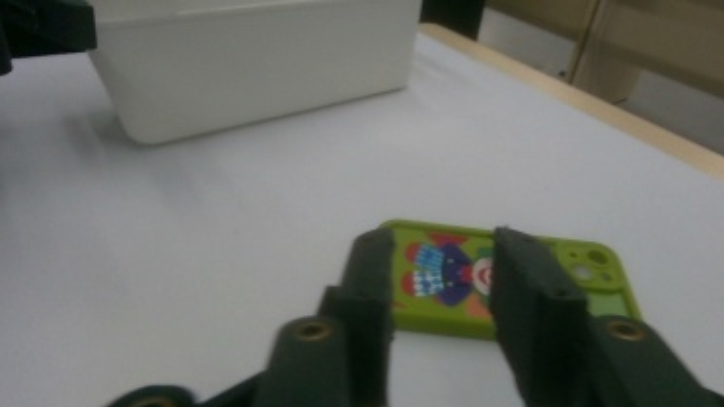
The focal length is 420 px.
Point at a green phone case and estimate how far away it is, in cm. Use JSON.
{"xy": [442, 252], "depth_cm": 25.3}
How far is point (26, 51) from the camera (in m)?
0.212
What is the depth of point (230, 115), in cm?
34.4
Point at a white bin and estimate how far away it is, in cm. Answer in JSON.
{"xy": [211, 65], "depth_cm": 31.2}
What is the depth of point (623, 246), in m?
0.284
